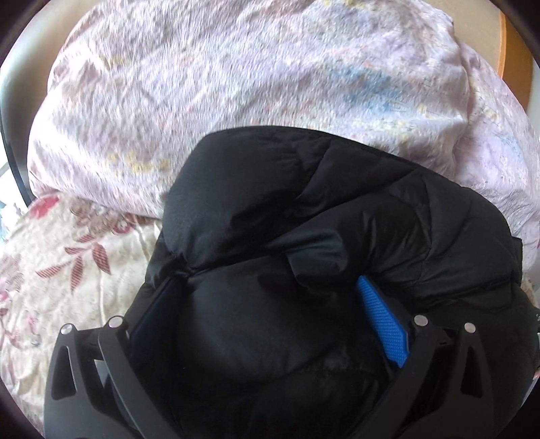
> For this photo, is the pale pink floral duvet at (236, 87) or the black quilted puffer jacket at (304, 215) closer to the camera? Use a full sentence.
Of the black quilted puffer jacket at (304, 215) and the pale pink floral duvet at (236, 87), the one nearer the lens is the black quilted puffer jacket.
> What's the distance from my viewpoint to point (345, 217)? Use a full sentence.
Point (345, 217) has a depth from the camera of 88 millimetres.
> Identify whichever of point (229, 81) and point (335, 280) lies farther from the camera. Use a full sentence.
Of point (229, 81) and point (335, 280), the one farther from the camera is point (229, 81).
